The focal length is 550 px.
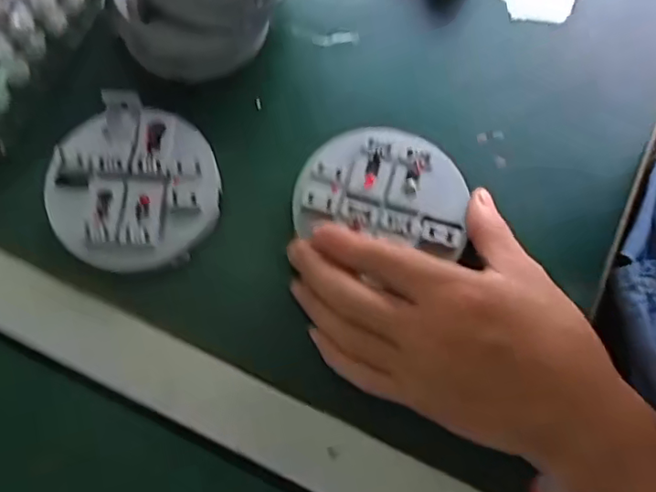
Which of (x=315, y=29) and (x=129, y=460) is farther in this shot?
(x=129, y=460)

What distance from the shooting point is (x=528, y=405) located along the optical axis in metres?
0.272

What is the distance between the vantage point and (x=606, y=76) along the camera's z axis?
1.295 feet

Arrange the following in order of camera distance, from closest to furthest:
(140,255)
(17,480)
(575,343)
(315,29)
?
(575,343)
(140,255)
(315,29)
(17,480)

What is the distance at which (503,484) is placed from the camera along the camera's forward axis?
293 millimetres

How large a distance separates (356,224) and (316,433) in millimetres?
120

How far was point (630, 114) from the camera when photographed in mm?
392

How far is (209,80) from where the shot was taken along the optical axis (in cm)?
37.5

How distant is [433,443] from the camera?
0.302 m

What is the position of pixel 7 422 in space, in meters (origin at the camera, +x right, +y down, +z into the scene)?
(-0.350, 0.193, 0.557)

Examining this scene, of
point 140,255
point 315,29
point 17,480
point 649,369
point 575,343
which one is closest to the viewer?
point 575,343

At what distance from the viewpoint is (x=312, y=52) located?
385mm

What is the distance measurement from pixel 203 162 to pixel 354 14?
0.159 m

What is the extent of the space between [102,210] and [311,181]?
0.125 metres

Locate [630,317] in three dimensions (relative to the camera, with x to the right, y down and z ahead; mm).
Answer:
(190, 47, 363)

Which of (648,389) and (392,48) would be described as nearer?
(648,389)

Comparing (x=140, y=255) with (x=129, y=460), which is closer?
(x=140, y=255)

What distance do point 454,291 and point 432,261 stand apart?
2.0 cm

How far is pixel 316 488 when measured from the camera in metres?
0.291

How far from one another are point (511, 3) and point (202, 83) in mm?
223

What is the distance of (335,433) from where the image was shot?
300 millimetres

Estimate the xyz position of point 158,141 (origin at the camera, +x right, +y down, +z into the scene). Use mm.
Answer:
(-107, -64, 336)

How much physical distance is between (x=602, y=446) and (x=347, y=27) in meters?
0.298
